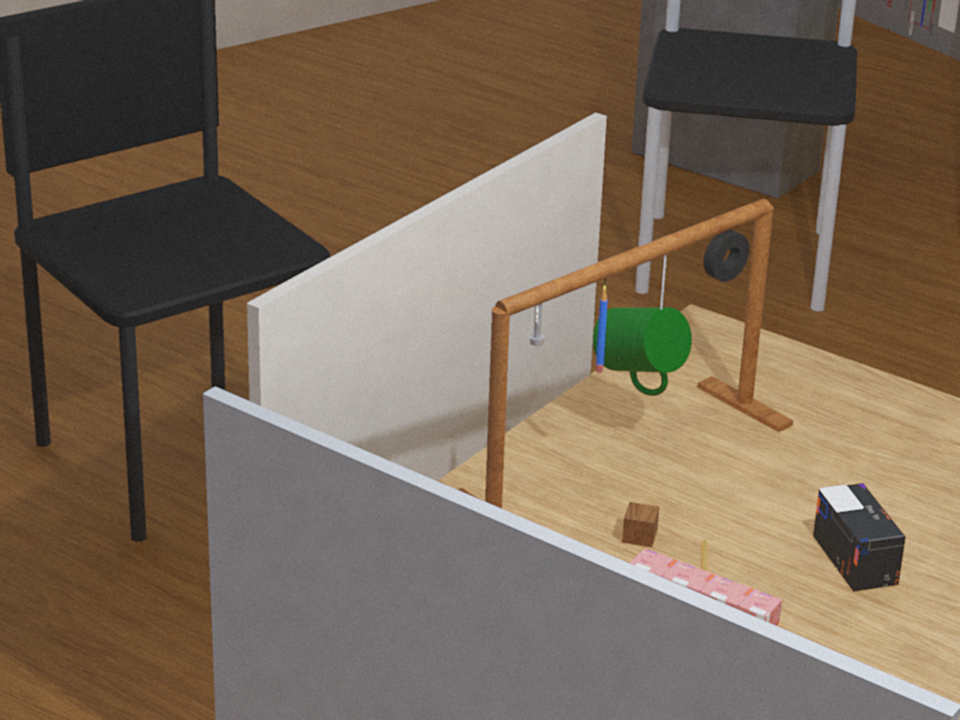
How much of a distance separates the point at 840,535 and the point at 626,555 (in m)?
0.27

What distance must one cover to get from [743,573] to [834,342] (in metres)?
1.88

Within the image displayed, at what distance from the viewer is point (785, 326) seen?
4.64 meters

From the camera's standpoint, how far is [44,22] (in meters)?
3.78

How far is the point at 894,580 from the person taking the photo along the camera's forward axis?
2.77 metres

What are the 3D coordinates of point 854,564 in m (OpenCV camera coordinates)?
(0.469, 0.256, 2.743)

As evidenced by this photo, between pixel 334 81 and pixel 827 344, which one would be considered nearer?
pixel 827 344

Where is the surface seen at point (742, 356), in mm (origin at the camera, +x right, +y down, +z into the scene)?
(372, -5, 3102)

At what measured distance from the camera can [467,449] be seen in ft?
11.04

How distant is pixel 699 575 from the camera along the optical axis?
2716 millimetres

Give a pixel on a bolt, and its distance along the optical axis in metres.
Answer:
(537, 336), 2.777 metres

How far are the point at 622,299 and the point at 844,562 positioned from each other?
6.566ft

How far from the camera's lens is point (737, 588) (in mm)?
2694

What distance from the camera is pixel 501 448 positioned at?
110.24 inches

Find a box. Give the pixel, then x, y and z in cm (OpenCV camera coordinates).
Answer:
[859,537], at (47.3, 22.1, 273.0)

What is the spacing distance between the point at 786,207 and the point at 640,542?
2458 mm

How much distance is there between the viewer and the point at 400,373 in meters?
3.14

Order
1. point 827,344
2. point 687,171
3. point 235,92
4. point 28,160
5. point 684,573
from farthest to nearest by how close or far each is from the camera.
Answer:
point 235,92 → point 687,171 → point 827,344 → point 28,160 → point 684,573

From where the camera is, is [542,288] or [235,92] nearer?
[542,288]
